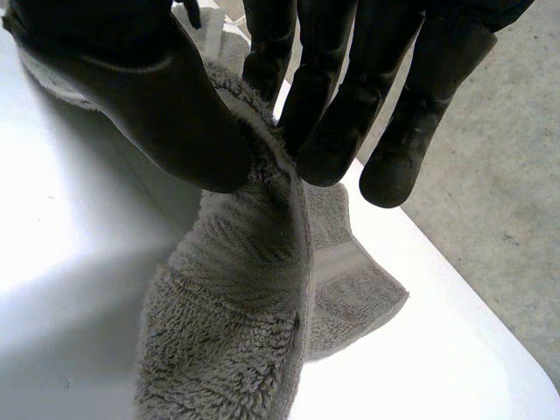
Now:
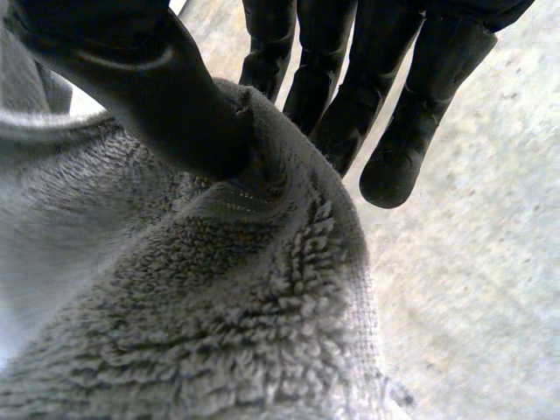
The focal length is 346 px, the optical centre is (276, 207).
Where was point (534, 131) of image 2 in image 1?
out of view
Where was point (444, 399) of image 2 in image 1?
[518, 272]
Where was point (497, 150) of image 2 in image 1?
out of view
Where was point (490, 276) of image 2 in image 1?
out of view
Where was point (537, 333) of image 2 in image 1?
out of view
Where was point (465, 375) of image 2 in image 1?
[549, 249]
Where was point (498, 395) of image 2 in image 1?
out of view
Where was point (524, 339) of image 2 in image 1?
out of view
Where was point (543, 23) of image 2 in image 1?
out of view
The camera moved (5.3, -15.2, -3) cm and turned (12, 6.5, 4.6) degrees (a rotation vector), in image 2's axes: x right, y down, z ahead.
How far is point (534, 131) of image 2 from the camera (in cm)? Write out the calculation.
In image 1: out of view, so can't triangulate
Depth ≈ 59.4 cm
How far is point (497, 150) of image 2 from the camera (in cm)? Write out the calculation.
In image 1: out of view, so can't triangulate
Depth ≈ 61.5 cm
